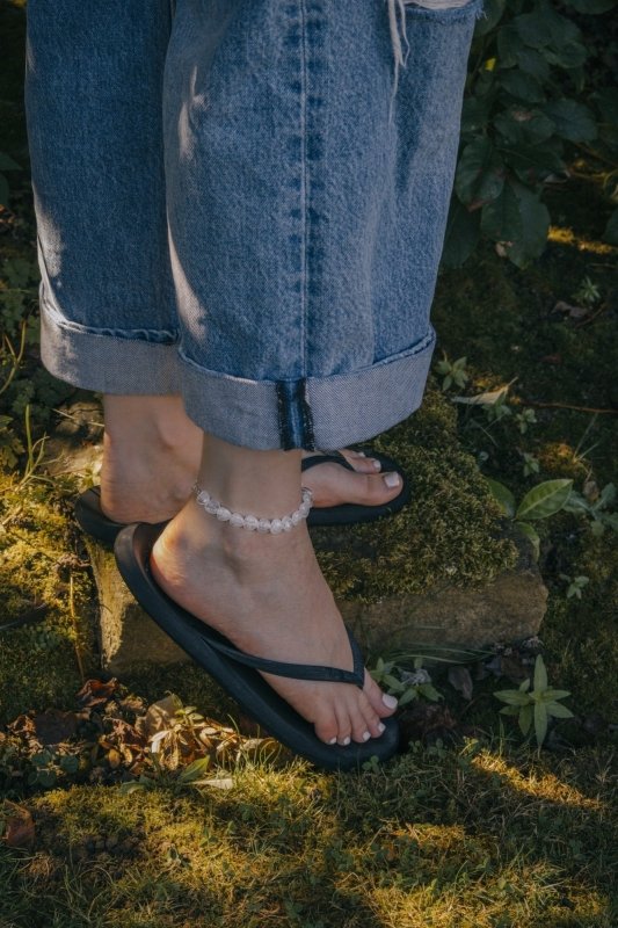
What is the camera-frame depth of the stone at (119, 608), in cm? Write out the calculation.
Opposite edges: (87, 539), (178, 663)
True size parallel to the image plane ≈ 29.9 cm
Size in the image = √((178 - 87)² + (663 - 539)²) = 154 px
Focal length ≈ 950 px
Distance = focal length · true size / size in the image = 950 · 29.9 / 154 = 184.4 cm
